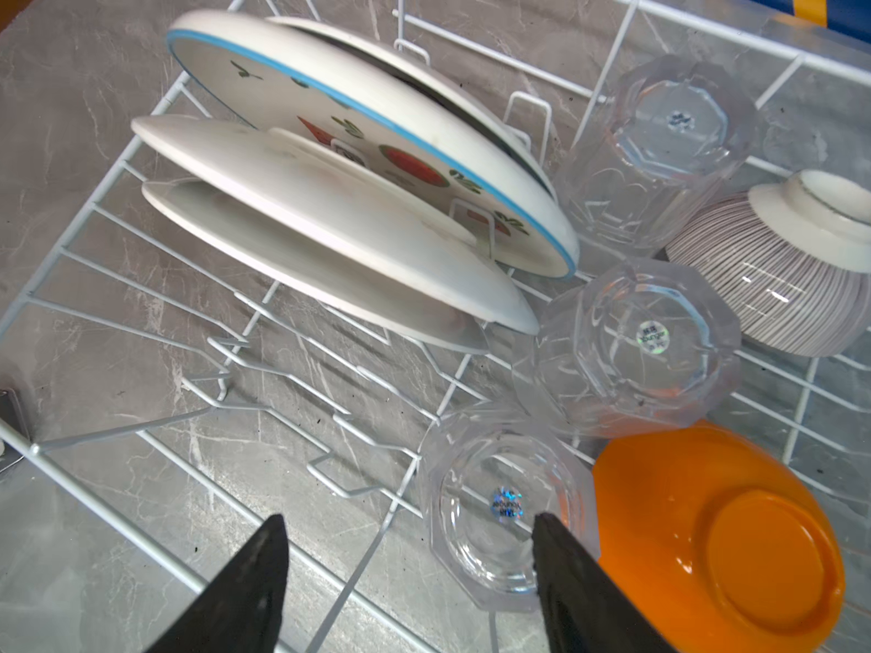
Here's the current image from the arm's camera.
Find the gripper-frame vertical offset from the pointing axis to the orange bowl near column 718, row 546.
Down by 6.9 cm.
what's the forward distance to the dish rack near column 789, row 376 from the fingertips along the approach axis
14.3 cm.
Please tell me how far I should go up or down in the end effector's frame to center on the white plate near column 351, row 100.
Up by 9.2 cm.
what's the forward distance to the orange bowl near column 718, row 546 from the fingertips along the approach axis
4.1 cm.
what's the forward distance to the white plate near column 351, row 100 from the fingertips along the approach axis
5.4 cm.
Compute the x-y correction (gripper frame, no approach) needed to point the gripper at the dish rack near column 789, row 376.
Right by 25.7 cm / down by 5.6 cm.
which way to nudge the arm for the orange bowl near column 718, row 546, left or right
Right.
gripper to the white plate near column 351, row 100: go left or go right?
Left.
